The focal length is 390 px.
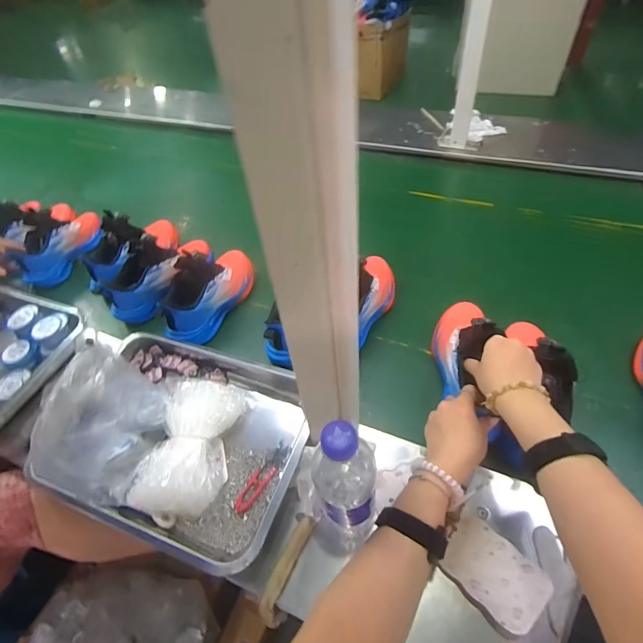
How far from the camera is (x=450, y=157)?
102.0cm

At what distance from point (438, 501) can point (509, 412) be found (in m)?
0.121

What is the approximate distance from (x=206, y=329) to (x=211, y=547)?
365 mm

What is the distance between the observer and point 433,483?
15.84 inches

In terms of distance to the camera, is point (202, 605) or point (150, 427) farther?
point (202, 605)

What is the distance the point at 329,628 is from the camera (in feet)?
1.142

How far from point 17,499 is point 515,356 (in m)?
0.708

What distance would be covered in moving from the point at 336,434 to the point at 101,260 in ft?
2.211

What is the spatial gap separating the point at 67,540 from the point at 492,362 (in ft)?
2.242

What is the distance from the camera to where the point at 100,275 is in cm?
74.4

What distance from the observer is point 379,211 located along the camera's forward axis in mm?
1123

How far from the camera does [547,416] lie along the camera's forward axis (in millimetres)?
401

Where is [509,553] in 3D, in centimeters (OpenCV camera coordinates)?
(20.8, 25.6, 43.1)

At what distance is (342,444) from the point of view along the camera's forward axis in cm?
31.4

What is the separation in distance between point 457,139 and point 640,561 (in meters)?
1.003

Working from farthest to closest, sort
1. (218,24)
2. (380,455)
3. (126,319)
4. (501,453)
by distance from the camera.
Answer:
(126,319) → (380,455) → (501,453) → (218,24)

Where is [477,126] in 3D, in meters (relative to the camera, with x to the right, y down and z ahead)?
(0.431, -0.538, 1.075)

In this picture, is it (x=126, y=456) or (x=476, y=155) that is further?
(x=476, y=155)

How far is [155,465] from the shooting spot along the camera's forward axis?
1.574 ft

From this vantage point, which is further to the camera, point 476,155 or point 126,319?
point 476,155

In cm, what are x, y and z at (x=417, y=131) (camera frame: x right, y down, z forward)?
(27.6, -54.5, 111.5)

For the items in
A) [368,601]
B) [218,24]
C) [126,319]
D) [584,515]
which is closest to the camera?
[218,24]

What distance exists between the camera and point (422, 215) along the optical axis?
111.1 cm
